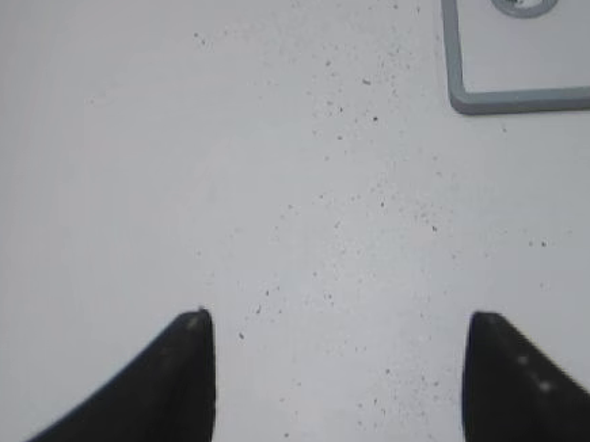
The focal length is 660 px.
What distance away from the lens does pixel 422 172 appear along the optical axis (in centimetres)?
35.9

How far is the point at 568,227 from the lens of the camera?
0.34m

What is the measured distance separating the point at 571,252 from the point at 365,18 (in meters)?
0.18

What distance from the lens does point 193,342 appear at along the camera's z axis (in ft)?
0.34

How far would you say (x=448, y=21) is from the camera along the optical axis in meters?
0.39

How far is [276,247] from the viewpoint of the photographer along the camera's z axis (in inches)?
14.07

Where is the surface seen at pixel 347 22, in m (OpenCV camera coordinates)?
(0.033, -0.123, 0.404)

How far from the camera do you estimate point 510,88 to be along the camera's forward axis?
36.3cm

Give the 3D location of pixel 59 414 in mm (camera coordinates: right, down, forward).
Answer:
(-116, 95, 343)

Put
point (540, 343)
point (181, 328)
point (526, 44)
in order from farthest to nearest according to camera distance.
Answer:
point (526, 44)
point (540, 343)
point (181, 328)

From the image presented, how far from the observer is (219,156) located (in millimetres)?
384

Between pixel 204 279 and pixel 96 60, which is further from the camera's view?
pixel 96 60

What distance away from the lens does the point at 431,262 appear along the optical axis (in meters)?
0.34

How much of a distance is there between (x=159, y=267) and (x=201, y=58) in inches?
5.32

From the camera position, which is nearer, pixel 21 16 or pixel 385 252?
pixel 385 252

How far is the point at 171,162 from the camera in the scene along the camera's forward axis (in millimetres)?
387

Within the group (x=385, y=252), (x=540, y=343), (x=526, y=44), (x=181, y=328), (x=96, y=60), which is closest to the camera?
(x=181, y=328)

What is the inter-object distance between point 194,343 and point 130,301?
0.870 feet

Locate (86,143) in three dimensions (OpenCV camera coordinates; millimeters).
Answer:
(-124, -47, 401)

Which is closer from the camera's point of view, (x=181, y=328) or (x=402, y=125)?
(x=181, y=328)

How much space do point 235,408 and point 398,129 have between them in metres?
0.17

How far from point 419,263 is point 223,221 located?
0.358 feet

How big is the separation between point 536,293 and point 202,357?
0.837 feet
